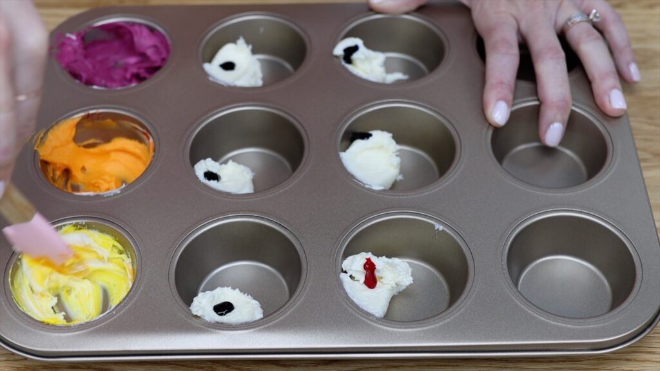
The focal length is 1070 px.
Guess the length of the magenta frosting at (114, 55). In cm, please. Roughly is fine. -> 7
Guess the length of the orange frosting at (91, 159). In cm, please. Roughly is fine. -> 6
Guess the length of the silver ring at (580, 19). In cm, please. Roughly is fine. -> 2
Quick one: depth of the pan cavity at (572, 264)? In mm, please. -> 579
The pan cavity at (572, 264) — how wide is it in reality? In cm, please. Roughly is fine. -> 7
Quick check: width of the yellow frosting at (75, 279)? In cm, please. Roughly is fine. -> 6
